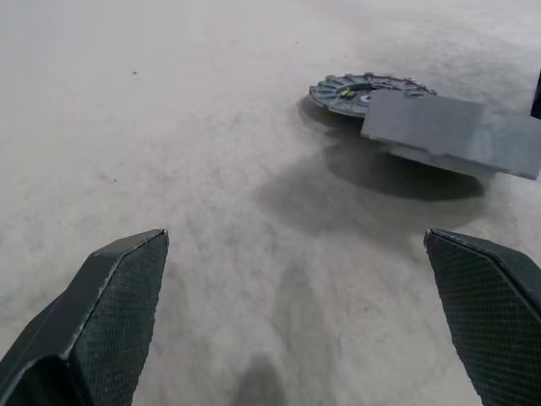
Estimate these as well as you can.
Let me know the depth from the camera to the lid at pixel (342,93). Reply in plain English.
The camera's distance to the lid at pixel (342,93) comes out to 29cm.
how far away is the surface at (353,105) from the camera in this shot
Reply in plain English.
From the lens, the surface at (353,105) is about 27cm away.
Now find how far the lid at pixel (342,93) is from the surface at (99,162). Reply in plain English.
Between the surface at (99,162) and the lid at pixel (342,93), the distance is 18cm.
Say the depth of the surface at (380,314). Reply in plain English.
From the lens, the surface at (380,314) is about 18cm away.
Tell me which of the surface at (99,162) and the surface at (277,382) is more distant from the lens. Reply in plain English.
Measured from the camera, the farther of the surface at (99,162) and the surface at (277,382) is the surface at (99,162).
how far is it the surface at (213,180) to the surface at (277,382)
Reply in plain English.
A string stretched from the surface at (213,180) to the surface at (277,382) would measure 13cm.
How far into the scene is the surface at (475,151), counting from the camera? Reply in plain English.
The camera sees the surface at (475,151) at a depth of 18cm.
